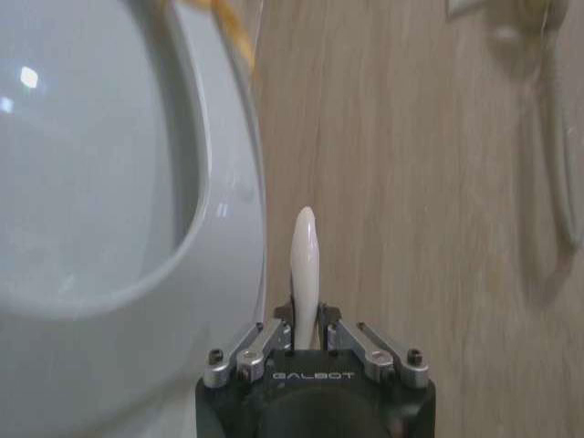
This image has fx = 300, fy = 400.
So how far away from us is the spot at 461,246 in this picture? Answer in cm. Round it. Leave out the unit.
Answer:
49
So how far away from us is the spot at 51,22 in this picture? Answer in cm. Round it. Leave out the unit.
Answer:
26
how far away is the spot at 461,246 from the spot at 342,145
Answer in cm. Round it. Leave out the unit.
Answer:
29
